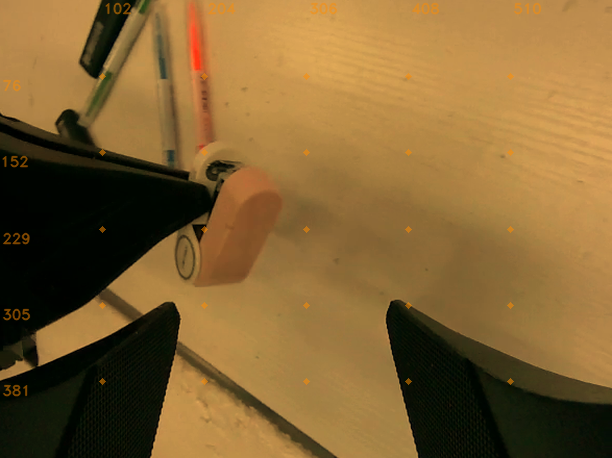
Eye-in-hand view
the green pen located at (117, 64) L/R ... Left
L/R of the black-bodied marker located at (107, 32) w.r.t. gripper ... Left
